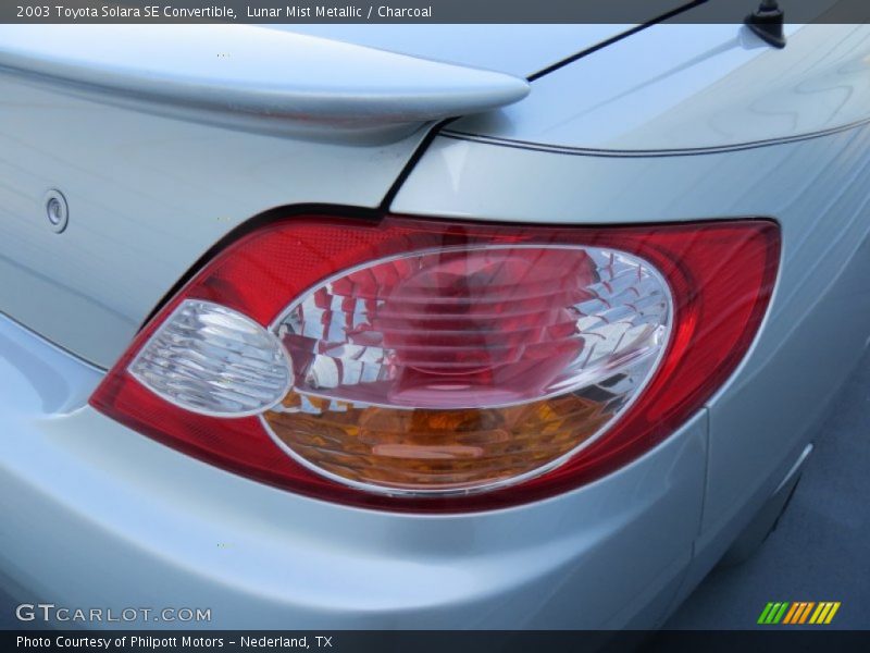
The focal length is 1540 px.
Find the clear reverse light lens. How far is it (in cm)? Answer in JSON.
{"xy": [213, 361], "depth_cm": 96.5}
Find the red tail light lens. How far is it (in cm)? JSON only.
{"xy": [445, 352], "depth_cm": 93.9}
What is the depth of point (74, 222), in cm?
101.8
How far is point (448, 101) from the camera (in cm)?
88.7
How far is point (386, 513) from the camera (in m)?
0.949
